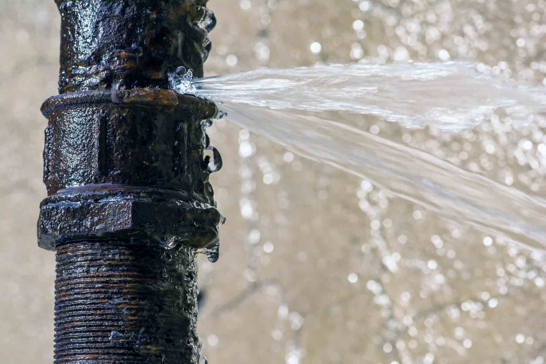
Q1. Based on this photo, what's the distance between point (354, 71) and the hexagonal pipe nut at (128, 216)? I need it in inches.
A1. 5.2 in

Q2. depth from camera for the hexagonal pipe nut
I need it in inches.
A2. 14.3 in

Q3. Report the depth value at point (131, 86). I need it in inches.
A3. 14.8 in

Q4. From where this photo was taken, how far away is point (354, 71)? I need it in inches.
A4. 17.6 in

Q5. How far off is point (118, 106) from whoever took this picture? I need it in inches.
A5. 14.6 in

